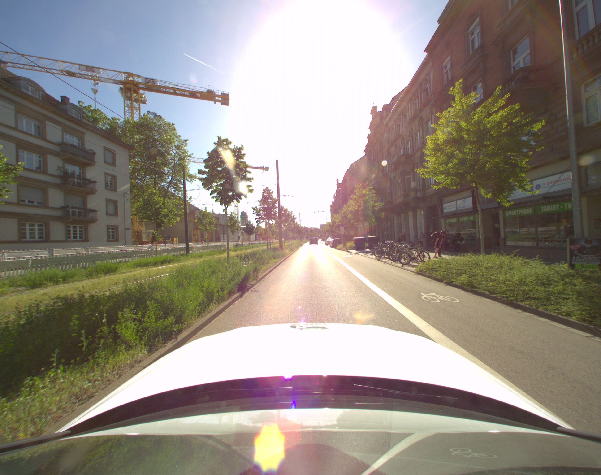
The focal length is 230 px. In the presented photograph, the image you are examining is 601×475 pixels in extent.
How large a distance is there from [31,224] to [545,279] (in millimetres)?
34172

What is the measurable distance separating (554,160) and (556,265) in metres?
6.60

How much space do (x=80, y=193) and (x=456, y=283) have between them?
113 feet

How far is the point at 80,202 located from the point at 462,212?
35992 millimetres

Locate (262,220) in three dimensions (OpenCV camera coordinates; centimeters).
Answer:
(-309, -143, 1900)

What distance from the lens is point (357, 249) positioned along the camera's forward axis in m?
26.5

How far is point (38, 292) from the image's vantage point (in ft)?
28.0

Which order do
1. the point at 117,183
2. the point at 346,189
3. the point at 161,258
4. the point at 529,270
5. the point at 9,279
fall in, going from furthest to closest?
the point at 346,189
the point at 117,183
the point at 161,258
the point at 9,279
the point at 529,270

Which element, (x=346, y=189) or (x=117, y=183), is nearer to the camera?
(x=117, y=183)

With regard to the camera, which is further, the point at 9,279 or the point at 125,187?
the point at 125,187

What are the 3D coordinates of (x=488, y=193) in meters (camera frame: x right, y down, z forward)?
(7.63, -1.74, 9.11)

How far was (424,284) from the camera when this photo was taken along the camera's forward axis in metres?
7.31

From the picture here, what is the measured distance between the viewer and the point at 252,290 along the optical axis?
7.03 meters

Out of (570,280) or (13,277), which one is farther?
(13,277)

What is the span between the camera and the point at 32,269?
38.1ft

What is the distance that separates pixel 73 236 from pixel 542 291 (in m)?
35.1

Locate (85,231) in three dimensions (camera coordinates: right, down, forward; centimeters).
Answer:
(-2354, -65, 2568)

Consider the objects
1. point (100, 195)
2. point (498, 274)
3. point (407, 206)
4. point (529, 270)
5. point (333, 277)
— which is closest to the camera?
point (529, 270)

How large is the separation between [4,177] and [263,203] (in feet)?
42.0

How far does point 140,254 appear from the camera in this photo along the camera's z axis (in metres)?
18.9

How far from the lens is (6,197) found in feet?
32.4

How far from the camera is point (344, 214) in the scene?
122ft

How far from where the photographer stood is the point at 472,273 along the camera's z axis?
6486 millimetres
